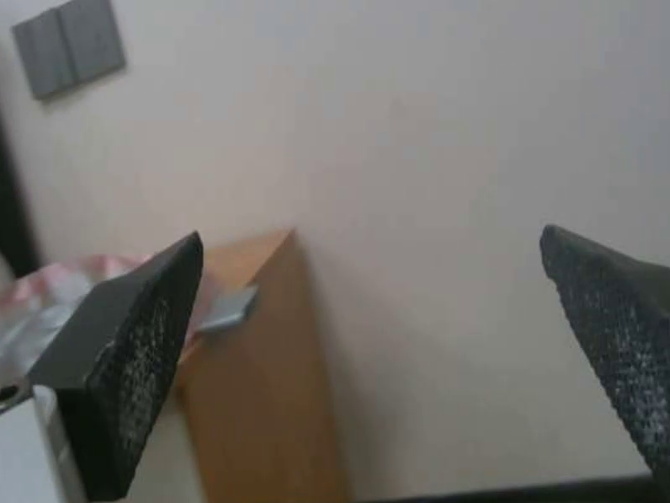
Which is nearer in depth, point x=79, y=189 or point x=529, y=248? Closer: point x=529, y=248
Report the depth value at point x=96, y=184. It's 676 mm away.
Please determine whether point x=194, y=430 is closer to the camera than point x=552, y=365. yep
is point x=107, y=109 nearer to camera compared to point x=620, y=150 nope
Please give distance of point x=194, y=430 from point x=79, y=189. My estimate is 502 mm.
